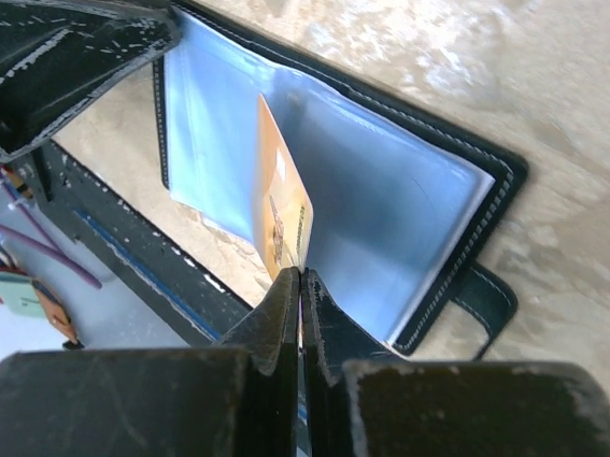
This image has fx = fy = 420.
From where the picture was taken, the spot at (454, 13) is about 10.5 centimeters away.
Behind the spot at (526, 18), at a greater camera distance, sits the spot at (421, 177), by 3.3 centimeters.
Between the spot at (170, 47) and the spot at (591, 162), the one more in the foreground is the spot at (591, 162).
